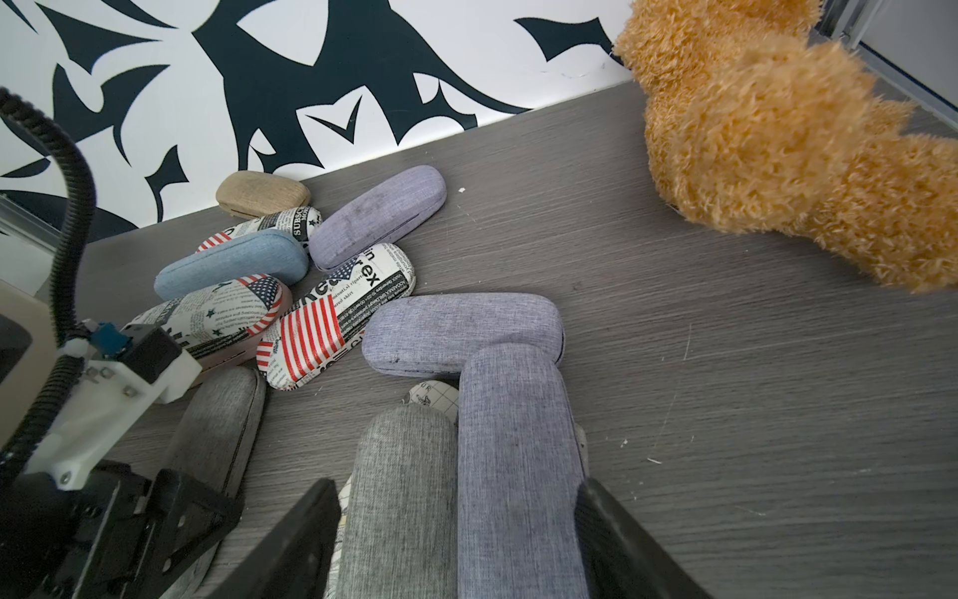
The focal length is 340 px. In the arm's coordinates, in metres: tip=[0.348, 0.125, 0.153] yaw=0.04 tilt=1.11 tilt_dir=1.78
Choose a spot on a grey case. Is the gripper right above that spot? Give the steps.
Grey case: at (424, 331)
Going straight down, the gripper lands at: (511, 518)
Gap right in the image ≈ -0.062 m
Gap up in the image ≈ 0.115 m
Image right, in the arm's axes = (cos(yaw), sin(yaw)) = (cos(0.04), sin(0.04)) = (0.999, 0.040)
Image up, in the arm's axes = (-sin(yaw), cos(yaw)) = (-0.040, 0.999)
Move = gap right × image right + gap up × image up = -0.062 × (0.999, 0.040) + 0.115 × (-0.040, 0.999) = (-0.067, 0.112) m
New position = tip + move = (0.348, 0.125) + (-0.067, 0.112) = (0.281, 0.237) m
Distance to move = √((-0.067)² + 0.112²) = 0.131 m
Lined up (within 0.02 m)? 0.131 ≥ 0.02, so no
